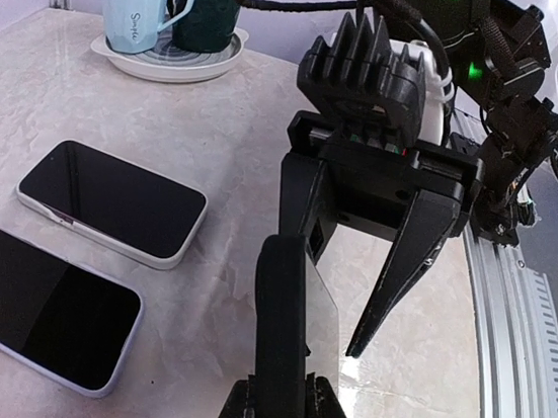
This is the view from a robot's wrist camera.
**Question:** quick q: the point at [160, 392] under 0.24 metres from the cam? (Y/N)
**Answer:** Y

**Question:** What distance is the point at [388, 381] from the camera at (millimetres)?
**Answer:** I'd estimate 222 millimetres.

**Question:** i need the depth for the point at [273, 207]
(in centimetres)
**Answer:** Its depth is about 30.1 centimetres.

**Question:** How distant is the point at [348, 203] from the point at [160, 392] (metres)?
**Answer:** ~0.151 metres

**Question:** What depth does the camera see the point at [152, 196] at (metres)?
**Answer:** About 0.260 metres from the camera.

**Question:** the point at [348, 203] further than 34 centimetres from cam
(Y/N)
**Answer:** N

